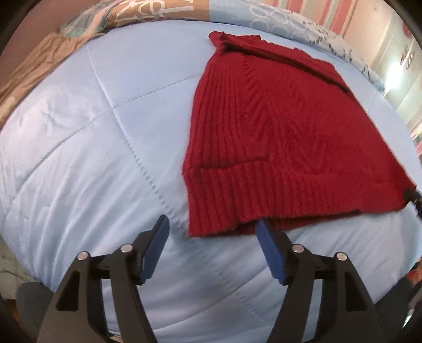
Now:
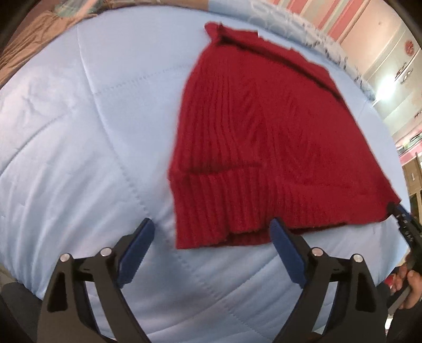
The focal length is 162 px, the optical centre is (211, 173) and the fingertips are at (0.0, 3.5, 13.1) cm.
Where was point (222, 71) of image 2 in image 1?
[228, 75]
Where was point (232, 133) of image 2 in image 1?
[239, 131]
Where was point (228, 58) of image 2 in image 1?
[233, 63]
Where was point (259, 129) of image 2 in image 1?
[266, 126]
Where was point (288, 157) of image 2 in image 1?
[296, 150]
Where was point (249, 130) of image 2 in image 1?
[256, 127]
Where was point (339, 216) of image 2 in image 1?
[351, 204]
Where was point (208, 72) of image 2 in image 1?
[215, 78]
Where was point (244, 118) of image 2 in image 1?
[251, 117]
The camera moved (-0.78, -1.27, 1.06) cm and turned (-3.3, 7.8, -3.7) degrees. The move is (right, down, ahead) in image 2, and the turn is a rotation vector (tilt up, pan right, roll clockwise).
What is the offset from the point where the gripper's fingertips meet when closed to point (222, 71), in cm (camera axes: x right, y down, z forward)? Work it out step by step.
Match in image 1: (228, 75)
Lens distortion: too large to triangulate
Depth ≈ 19.0 cm
Right of the camera ≈ 1.5 cm
Down from the camera ≈ -14.0 cm
From the fingertips = (right, down, depth) − fingertips = (1.5, -14.0, 19.0) − (0.0, 3.5, 13.1) = (1.5, -17.5, 5.9) cm
Between the fingers? no
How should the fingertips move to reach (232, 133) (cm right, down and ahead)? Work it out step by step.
Match in image 1: (239, 131)
Lens distortion: too large to triangulate
Depth ≈ 13.7 cm
Right of the camera = (x − centre x) × depth / focal length = (232 − 211) × 13.7 / 162 = 1.8 cm
Down from the camera = (y − centre y) × depth / focal length = (133 − 173) × 13.7 / 162 = -3.4 cm
From the fingertips = (right, down, depth) − fingertips = (1.8, -3.4, 13.7) − (0.0, 3.5, 13.1) = (1.8, -6.9, 0.6) cm
Between the fingers? no
